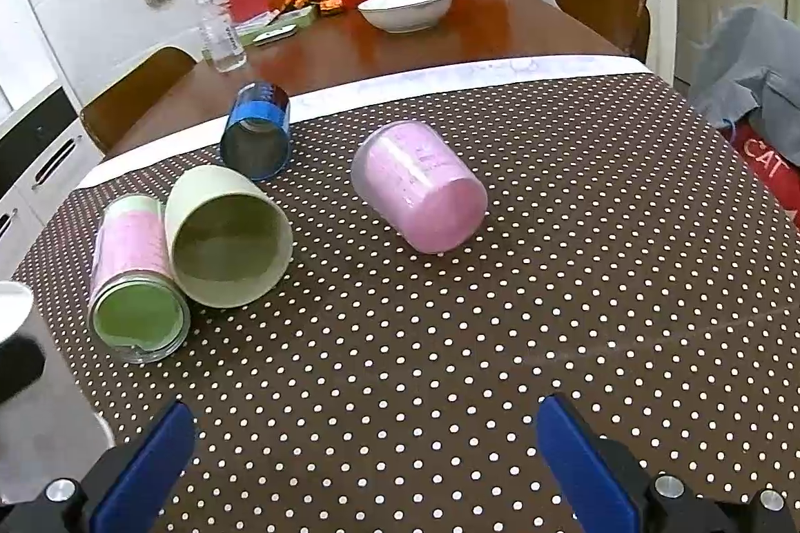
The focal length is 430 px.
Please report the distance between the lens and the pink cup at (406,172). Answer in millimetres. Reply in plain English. The estimated depth of the pink cup at (406,172) from the camera is 240 mm.
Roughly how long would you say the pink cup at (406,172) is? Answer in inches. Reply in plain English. The longest measurement of the pink cup at (406,172) is around 4 in.
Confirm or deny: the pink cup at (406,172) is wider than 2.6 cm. Yes.
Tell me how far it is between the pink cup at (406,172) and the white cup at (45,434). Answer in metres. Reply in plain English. A straight line from the pink cup at (406,172) to the white cup at (45,434) would be 0.22 m long.
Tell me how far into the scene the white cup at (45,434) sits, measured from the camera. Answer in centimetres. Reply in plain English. Looking through the camera, the white cup at (45,434) is about 12 cm away.
